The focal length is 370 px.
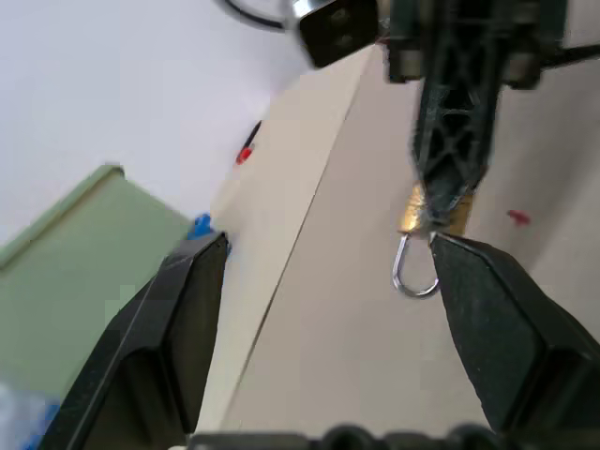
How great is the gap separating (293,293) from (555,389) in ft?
0.86

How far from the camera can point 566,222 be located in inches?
6.46

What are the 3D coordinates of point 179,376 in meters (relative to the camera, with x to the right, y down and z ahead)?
(-0.021, 0.027, 0.064)

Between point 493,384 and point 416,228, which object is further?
point 416,228

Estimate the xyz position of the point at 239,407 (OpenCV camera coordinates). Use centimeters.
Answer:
(-4.9, 14.6, 28.9)

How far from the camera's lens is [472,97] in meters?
0.12

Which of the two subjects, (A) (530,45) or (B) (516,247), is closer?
(A) (530,45)

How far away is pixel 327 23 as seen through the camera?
0.505ft

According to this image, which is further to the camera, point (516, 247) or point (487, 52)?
point (516, 247)

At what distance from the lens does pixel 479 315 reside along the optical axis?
0.255 feet

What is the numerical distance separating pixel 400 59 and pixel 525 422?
0.376 ft

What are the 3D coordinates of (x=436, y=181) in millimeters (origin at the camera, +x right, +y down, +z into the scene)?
(44, -13, 121)

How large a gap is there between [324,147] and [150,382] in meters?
0.41

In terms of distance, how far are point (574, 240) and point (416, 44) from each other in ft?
0.36

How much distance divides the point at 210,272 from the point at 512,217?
0.528 feet

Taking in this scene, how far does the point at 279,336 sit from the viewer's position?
300 mm

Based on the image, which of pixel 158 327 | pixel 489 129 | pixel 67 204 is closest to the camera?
pixel 158 327

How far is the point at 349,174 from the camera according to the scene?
0.36m

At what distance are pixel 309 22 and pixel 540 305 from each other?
0.13 metres

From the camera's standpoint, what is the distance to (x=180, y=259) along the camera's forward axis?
7.7 centimetres

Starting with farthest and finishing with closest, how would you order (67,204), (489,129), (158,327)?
(67,204)
(489,129)
(158,327)

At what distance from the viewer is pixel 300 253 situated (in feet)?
1.15

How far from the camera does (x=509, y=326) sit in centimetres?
6.8
